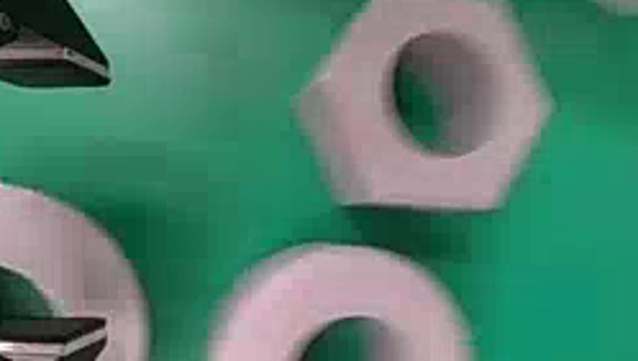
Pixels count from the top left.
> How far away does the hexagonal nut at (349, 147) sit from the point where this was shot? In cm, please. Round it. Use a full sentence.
From where the picture was taken, the hexagonal nut at (349, 147) is about 21 centimeters away.
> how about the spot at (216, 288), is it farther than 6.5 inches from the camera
Yes.
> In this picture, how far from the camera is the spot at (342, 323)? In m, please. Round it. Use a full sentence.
The spot at (342, 323) has a depth from the camera of 0.25 meters.
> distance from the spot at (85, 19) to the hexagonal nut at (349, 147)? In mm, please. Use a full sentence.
Measured point to point, the spot at (85, 19) and the hexagonal nut at (349, 147) are 125 millimeters apart.
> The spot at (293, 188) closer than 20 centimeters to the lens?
No.
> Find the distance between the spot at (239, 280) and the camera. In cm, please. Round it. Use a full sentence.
The range from the camera to the spot at (239, 280) is 24 centimeters.
